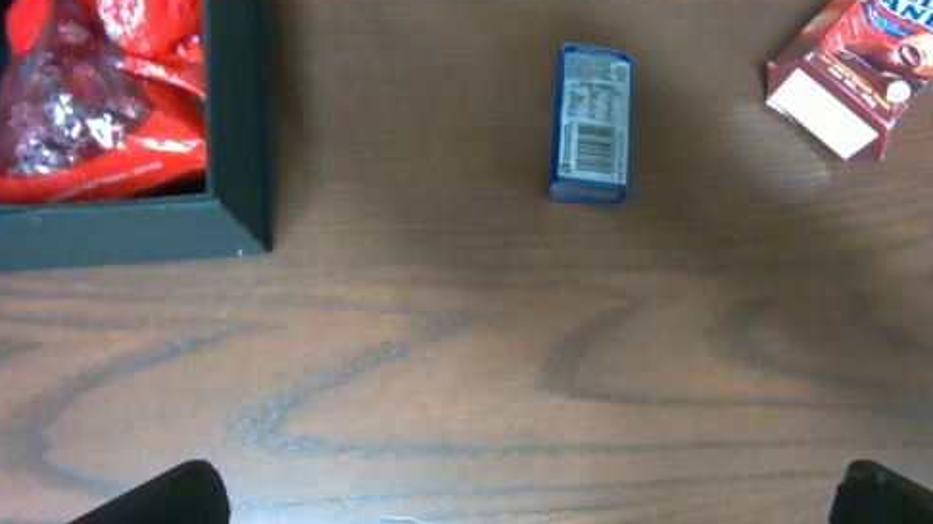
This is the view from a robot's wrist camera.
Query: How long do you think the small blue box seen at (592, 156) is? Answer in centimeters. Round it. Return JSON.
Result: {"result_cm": 8}
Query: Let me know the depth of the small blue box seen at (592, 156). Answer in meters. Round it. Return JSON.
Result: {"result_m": 0.31}
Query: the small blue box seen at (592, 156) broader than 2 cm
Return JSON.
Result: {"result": true}
